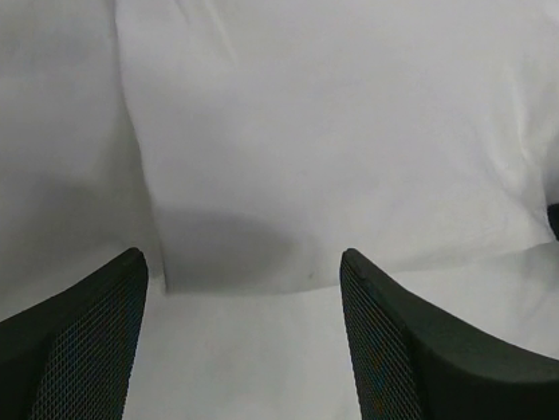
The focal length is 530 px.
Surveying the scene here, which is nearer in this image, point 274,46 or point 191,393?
point 274,46

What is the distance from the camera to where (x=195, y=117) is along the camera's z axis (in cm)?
16.3

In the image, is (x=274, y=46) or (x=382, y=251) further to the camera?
(x=382, y=251)

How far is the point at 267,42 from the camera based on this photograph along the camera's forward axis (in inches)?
6.64

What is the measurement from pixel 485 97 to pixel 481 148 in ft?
0.07

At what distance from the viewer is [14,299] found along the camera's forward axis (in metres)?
0.15

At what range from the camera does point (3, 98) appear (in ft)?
0.45

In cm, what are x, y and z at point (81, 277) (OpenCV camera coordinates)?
(-6.1, 2.1, 16.1)

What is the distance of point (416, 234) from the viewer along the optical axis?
0.22m

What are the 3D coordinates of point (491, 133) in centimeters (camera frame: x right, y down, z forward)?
(9.1, -3.3, 22.7)

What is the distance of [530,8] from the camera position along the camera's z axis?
0.716ft

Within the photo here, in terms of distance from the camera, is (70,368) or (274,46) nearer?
(70,368)

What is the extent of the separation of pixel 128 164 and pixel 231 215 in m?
0.04

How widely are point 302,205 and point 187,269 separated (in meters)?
0.05

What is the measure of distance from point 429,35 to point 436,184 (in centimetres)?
6.0

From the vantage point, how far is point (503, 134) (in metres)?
0.23

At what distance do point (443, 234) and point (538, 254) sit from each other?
0.07m

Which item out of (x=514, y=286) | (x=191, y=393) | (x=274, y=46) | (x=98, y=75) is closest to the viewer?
(x=98, y=75)

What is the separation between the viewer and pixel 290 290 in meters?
0.20

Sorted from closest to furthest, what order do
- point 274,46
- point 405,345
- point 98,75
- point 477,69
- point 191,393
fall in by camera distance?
point 405,345, point 98,75, point 274,46, point 191,393, point 477,69

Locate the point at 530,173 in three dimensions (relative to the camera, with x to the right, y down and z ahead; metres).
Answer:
(0.116, -0.017, 0.245)

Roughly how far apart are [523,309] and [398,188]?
0.11 m

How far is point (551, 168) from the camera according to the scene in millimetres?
252
